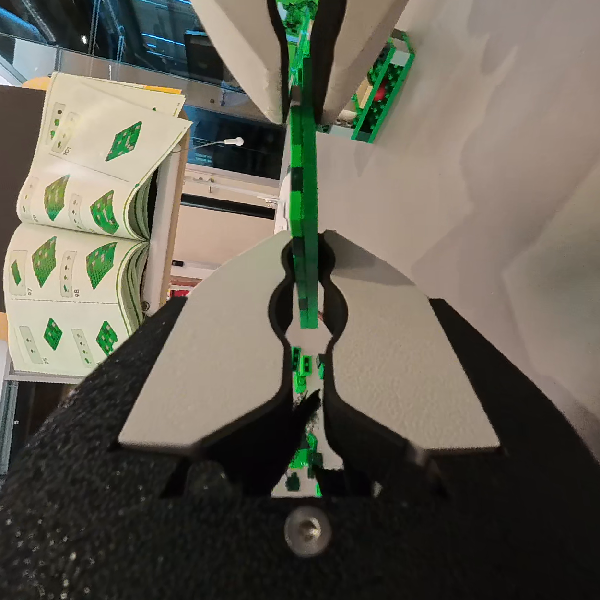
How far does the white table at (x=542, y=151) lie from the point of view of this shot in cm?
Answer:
12.4 centimetres
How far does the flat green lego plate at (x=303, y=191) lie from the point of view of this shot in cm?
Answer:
9.2 centimetres
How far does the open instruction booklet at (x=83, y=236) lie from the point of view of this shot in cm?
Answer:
45.7 centimetres
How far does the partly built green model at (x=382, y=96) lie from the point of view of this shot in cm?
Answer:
24.2 centimetres
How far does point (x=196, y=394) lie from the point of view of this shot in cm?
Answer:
7.4 centimetres
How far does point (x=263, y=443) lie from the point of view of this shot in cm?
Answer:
7.4 centimetres
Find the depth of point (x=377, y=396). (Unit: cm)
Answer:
7.3 centimetres
